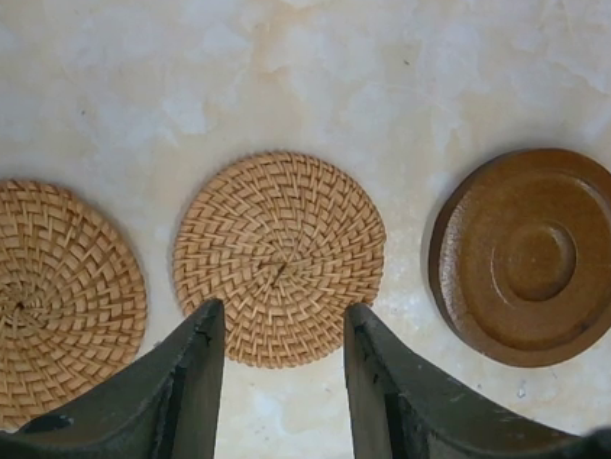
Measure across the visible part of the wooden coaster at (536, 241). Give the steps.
True size ≈ 10.7 cm
Edge pixels: (533, 151), (533, 367)
Size in pixels = 367 − 151 = 216 px
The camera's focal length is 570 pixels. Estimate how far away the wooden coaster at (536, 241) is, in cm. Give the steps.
Distance = focal length × true size ÷ size in pixels = 570 × 10.7 ÷ 216 = 28.2 cm
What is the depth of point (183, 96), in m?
0.246
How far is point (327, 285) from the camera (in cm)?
26.4
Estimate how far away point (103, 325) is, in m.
0.248
